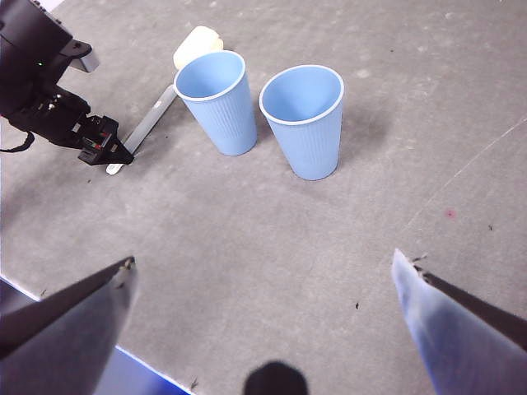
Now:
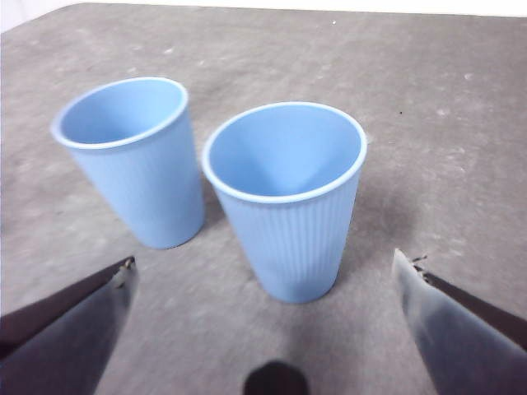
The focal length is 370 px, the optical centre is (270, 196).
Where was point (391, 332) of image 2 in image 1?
[364, 190]
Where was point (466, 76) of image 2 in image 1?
[447, 15]
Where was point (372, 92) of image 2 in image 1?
[373, 34]
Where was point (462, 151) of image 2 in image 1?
[429, 79]
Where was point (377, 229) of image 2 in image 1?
[364, 136]
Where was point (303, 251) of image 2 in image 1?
[313, 148]
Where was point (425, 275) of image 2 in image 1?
on the gripper
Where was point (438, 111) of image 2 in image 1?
[419, 48]
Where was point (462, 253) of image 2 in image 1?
[412, 147]
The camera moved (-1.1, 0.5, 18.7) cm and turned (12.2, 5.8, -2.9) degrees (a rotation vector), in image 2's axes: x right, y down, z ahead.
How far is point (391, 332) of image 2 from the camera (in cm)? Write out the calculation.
Match in image 1: (364, 190)
Lens distortion: small
Corrected for the turn = (364, 190) rotated by (-12.2, -5.8, 2.9) degrees = (325, 273)
Parallax in x = 325 - 391 = -66 px
Pixels from centre = 325 - 270 = 55 px
Depth = (focal length * move right - pixels from centre * move ahead) / parallax = (370 * (-1.1) - 55 * 18.7) / (-66) = (-407 - 1028.5) / (-66) = -1435.5 / (-66) = 21.8 cm
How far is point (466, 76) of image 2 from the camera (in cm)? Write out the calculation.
Match in image 1: (447, 15)
Lens distortion: small
Corrected for the turn = (447, 15) rotated by (-12.2, -5.8, 2.9) degrees = (398, 117)
Parallax in x = 398 - 466 = -68 px
Pixels from centre = 398 - 270 = 128 px
Depth = (focal length * move right - pixels from centre * move ahead) / parallax = (370 * (-1.1) - 128 * 18.7) / (-68) = (-407 - 2393.6) / (-68) = -2800.6 / (-68) = 41.2 cm
